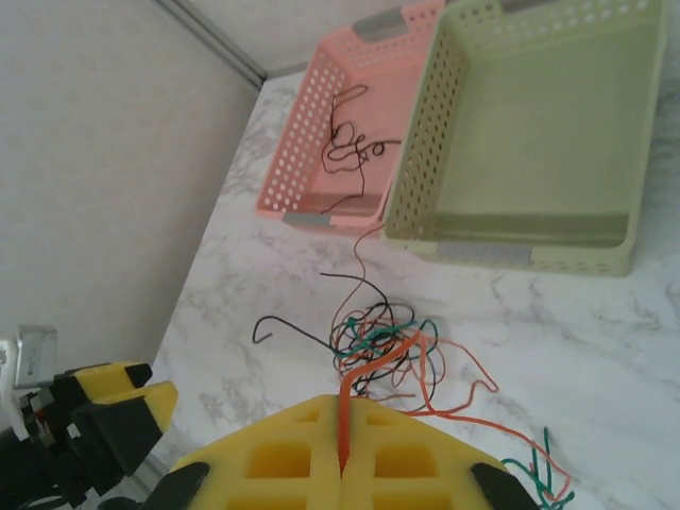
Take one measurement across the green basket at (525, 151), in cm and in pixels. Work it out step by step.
True size: about 22.0 cm
Edges: (414, 109), (648, 145)
Size in the image = sqrt((648 - 414)^2 + (145 - 109)^2) = 237 px
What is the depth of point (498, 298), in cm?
40.6
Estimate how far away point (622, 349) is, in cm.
33.1
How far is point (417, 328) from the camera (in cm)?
44.4
